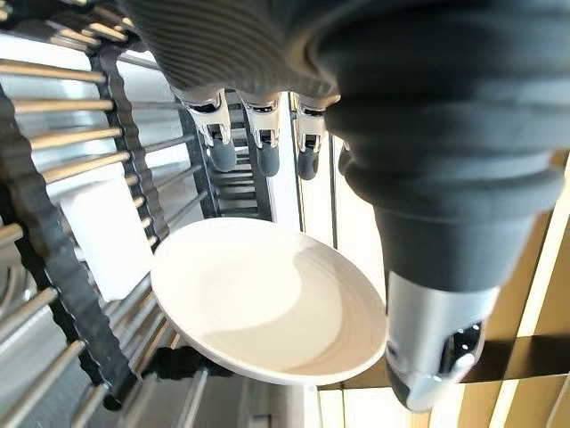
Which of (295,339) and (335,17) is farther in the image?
(295,339)

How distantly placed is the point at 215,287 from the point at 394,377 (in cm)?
21.9

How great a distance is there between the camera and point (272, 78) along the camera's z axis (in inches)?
3.19

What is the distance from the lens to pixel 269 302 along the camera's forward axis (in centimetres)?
29.1

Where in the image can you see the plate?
(266,312)

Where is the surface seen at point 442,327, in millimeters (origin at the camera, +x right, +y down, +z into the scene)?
(36, 23, 67)

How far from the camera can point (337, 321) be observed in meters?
0.28

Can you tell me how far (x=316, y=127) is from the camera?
0.17 metres

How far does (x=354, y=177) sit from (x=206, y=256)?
0.25 m

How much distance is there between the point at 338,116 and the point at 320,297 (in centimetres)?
27.4

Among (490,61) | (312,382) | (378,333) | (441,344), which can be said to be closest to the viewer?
(490,61)

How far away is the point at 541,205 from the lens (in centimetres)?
5.3

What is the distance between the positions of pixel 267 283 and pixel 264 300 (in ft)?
0.08

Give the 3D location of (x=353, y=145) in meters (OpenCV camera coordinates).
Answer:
(0.014, -0.019, 0.062)

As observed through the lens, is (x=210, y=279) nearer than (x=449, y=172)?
No

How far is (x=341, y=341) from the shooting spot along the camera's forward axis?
0.26m

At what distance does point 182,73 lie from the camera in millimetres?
88

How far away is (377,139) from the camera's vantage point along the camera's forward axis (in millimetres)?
55
